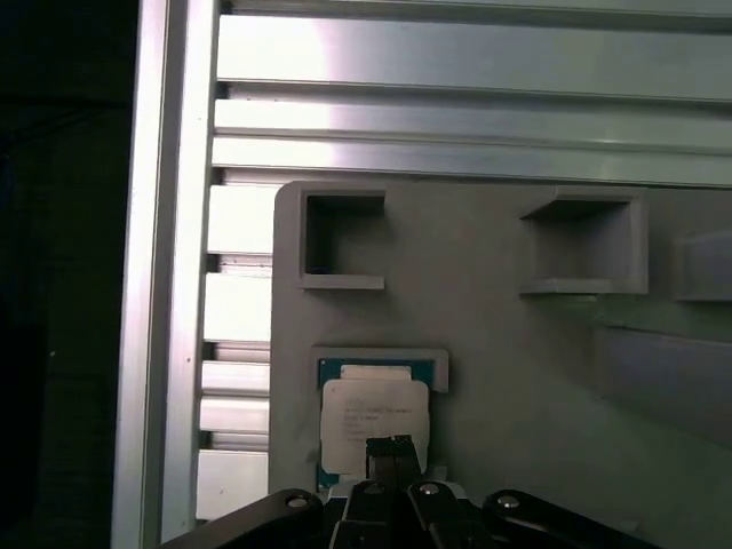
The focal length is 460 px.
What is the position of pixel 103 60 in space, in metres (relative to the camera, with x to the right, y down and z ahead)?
(-0.602, -0.507, 1.038)

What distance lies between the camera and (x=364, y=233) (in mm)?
200

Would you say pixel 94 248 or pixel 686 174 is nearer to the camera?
pixel 686 174

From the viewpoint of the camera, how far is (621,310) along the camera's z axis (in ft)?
0.652

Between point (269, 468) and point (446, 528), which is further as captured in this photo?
point (269, 468)

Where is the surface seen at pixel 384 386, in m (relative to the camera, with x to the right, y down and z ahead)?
(0.009, 0.043, 0.183)

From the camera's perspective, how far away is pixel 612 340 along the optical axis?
0.616 feet

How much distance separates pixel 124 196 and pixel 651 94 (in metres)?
1.102

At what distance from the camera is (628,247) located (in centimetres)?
16.3

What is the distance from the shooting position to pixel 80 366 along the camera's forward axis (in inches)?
41.09

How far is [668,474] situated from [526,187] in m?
0.141

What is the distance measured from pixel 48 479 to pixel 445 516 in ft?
4.155

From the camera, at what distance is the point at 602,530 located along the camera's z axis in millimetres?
97

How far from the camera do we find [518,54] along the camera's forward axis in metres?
0.208

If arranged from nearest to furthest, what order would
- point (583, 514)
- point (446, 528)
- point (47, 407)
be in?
point (446, 528), point (583, 514), point (47, 407)

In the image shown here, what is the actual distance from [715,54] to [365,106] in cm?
16.4

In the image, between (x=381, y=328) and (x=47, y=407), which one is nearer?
(x=381, y=328)

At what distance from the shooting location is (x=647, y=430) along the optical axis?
0.198 metres

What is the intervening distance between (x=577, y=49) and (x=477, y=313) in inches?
5.18

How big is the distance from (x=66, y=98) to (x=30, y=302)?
0.481 m

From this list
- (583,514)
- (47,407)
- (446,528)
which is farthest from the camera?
(47,407)

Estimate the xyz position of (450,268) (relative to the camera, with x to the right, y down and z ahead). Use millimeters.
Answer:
(38, -5, 199)

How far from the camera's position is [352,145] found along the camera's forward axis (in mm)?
208
